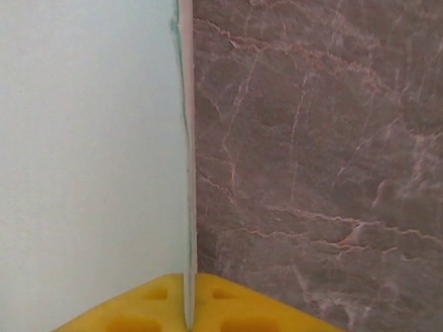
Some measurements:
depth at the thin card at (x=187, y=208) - 0.137 meters
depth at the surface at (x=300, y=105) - 0.158 meters
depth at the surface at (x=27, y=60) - 0.132 meters
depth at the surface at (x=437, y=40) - 0.171 meters
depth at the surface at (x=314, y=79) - 0.159 meters
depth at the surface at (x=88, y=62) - 0.135 meters
